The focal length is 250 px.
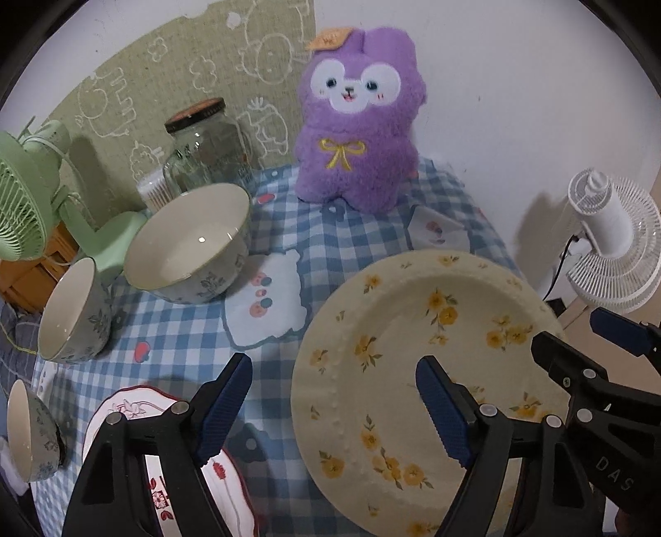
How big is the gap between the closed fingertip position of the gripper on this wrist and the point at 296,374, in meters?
0.027

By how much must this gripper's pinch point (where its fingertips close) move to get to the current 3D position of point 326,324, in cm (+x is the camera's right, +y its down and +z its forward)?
(-0.4, -1.3, 2.6)

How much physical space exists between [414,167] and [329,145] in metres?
0.093

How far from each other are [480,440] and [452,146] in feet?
1.298

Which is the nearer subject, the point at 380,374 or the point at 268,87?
the point at 380,374

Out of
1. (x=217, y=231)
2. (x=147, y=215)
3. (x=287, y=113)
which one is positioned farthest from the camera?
(x=147, y=215)

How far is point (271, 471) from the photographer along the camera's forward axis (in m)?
0.132

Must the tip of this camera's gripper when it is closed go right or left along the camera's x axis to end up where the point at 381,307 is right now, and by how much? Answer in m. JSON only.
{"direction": "right", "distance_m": 0.033}

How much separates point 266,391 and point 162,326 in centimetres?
12.8

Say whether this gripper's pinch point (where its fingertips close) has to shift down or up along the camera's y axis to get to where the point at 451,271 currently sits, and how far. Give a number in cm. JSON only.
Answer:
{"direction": "up", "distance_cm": 4.8}

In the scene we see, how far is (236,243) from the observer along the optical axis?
16.5cm

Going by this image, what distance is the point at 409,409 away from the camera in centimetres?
14.7

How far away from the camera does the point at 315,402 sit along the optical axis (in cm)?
13.0

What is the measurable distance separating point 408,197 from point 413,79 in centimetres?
13.7

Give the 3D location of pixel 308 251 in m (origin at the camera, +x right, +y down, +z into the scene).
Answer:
(-0.023, -0.034, 0.234)

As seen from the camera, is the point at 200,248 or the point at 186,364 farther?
the point at 200,248

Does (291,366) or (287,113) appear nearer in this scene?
(291,366)

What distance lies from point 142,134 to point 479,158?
1.727 feet

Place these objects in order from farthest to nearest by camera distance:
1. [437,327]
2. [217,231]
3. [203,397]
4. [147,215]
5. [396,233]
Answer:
[147,215], [396,233], [217,231], [437,327], [203,397]

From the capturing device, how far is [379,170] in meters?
0.223

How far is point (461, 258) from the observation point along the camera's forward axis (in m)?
0.181

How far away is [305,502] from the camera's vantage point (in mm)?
119

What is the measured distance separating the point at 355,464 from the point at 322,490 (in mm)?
23

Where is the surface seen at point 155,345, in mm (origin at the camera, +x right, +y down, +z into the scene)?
(-167, 53, 191)

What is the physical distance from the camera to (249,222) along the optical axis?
18.3 centimetres

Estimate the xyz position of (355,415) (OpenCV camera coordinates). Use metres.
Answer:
(0.013, 0.074, 0.135)

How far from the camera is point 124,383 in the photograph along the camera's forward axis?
0.554 ft
